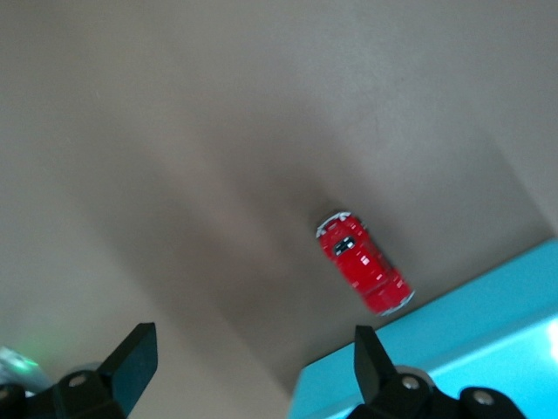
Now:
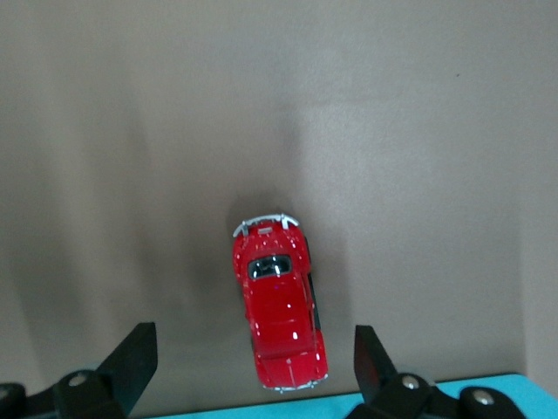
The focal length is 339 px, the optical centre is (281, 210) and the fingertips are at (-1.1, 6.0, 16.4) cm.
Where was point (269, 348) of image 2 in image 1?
[366, 290]
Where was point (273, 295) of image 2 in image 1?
[353, 260]
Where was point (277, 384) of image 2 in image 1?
[382, 310]
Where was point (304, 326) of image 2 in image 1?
[380, 270]
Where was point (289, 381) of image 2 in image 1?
[387, 306]
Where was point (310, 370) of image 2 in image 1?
[399, 294]
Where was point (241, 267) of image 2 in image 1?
[329, 252]
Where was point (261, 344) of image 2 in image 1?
[360, 290]
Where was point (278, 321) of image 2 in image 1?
[364, 273]
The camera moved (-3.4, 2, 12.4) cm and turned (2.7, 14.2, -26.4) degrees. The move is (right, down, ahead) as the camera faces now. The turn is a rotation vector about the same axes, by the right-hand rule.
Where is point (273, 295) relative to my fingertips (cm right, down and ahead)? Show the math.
Match in image 1: (353, 260)
Lens distortion: small
Without the rotation = (353, 260) rotated by (-2.7, -14.2, 26.4) degrees = (238, 283)
Disparity in x = 238 - 273 = -35 px
Pixels from centre = 238 - 281 = -43 px
Depth = (focal length × move right - pixels from centre × move ahead) / disparity = (339 × (-3.4) - (-43) × 12.4) / (-35) = (-1152.6 - (-533.2)) / (-35) = -619.4 / (-35) = 17.7 cm
Right of the camera = (x - centre x) × depth / focal length = (273 - 281) × 17.7 / 339 = -0.4 cm
Down from the camera = (y - centre y) × depth / focal length = (295 - 210) × 17.7 / 339 = 4.4 cm
From the fingertips = (right, down, depth) - fingertips = (-0.4, 4.4, 17.7) - (-1.1, 6.0, 16.4) = (0.7, -1.6, 1.3) cm
Between the fingers? maybe
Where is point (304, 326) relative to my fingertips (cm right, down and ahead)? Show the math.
Match in image 1: (380, 270)
Lens distortion: small
Without the rotation = (380, 270) rotated by (-2.7, -14.2, 26.4) degrees = (257, 303)
Disparity in x = 257 - 304 = -47 px
Pixels from centre = 257 - 281 = -24 px
Depth = (focal length × move right - pixels from centre × move ahead) / disparity = (339 × (-3.4) - (-24) × 12.4) / (-47) = (-1152.6 - (-297.6)) / (-47) = -855 / (-47) = 18.2 cm
Right of the camera = (x - centre x) × depth / focal length = (304 - 281) × 18.2 / 339 = 1.2 cm
Down from the camera = (y - centre y) × depth / focal length = (326 - 210) × 18.2 / 339 = 6.2 cm
From the fingertips = (right, down, depth) - fingertips = (1.2, 6.2, 18.2) - (-1.1, 6.0, 16.4) = (2.3, 0.2, 1.8) cm
Between the fingers? no
